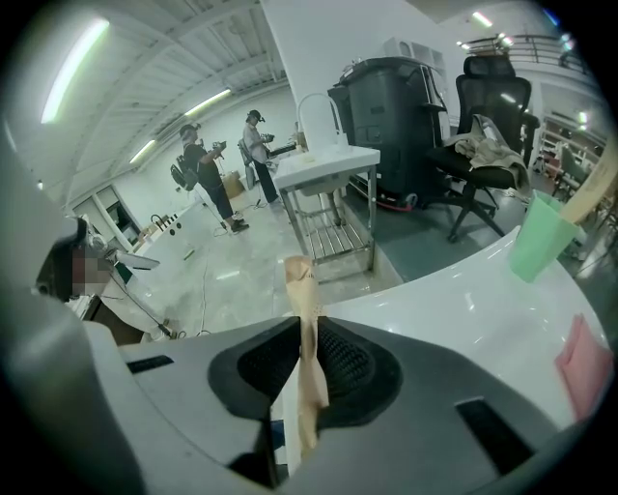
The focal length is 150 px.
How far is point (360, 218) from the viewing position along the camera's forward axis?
1.070 m

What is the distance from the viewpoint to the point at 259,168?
231.8 centimetres

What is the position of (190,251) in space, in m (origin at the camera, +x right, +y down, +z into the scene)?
(-2.006, 0.102, 2.094)

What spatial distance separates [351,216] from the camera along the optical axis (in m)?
1.221

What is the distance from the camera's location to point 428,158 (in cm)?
65.2

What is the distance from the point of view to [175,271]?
1845mm

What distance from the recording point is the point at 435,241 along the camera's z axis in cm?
73.2

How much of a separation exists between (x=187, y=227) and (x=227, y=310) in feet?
6.801

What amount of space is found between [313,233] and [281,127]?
3.883 meters

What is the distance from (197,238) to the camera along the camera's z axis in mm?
2459

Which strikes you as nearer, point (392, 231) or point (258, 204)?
point (392, 231)

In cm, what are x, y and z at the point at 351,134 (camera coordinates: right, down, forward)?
(39.9, -102.5, 113.4)

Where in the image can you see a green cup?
(538, 250)

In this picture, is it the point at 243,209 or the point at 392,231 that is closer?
the point at 392,231

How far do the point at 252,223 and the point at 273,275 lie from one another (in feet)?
4.231

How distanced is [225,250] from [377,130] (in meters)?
2.142

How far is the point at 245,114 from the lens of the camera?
3260 mm

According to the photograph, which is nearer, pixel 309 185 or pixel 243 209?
pixel 309 185
